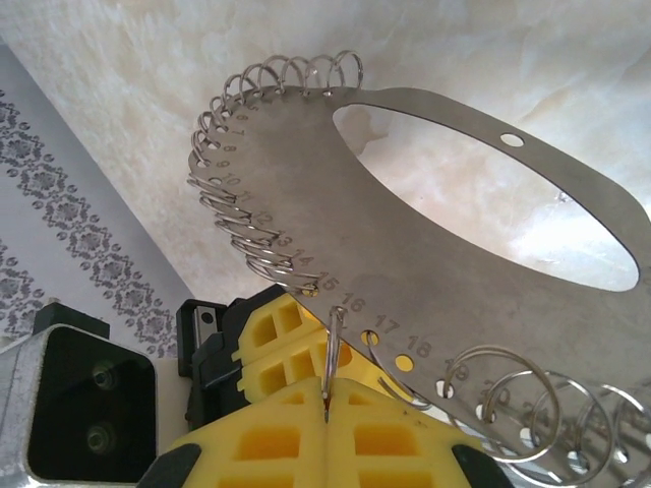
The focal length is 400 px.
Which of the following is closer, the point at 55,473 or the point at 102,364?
the point at 55,473

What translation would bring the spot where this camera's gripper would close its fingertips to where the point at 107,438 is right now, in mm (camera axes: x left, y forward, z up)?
(66, 26, -22)

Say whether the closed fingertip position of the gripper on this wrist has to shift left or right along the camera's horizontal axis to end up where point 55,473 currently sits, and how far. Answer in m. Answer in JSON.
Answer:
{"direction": "left", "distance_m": 0.070}

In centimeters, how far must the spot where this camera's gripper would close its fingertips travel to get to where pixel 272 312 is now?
6.0

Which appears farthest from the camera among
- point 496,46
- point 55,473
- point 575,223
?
point 575,223

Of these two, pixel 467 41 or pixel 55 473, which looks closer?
pixel 55 473

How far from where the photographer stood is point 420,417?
72mm

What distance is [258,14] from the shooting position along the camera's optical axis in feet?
0.843

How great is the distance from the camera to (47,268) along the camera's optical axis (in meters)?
0.631

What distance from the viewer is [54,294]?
0.630 metres

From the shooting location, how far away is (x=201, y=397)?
149 mm

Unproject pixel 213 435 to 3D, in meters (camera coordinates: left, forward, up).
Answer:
(0.019, 0.066, -0.031)

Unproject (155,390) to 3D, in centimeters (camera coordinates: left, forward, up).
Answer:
(6.1, 14.2, -5.1)

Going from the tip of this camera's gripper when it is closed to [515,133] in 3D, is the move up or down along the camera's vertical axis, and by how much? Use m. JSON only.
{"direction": "up", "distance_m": 0.092}

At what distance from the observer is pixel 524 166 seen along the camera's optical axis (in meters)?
0.200

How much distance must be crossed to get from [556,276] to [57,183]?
2.402ft

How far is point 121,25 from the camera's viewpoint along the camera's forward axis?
14.49 inches

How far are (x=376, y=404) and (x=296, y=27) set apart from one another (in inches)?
9.34

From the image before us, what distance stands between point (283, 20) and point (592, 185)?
0.198 m

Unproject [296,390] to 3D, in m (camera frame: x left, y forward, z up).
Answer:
(0.006, 0.083, -0.030)

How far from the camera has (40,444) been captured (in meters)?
0.101

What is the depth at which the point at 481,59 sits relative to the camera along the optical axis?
0.611 feet

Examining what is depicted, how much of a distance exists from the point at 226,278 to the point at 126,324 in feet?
0.848

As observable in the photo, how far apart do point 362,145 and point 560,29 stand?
126 millimetres

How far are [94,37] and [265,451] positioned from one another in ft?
1.598

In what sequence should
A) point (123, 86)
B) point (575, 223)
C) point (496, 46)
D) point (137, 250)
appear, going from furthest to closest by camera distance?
point (137, 250) > point (123, 86) > point (575, 223) > point (496, 46)

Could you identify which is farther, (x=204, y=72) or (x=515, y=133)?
(x=204, y=72)
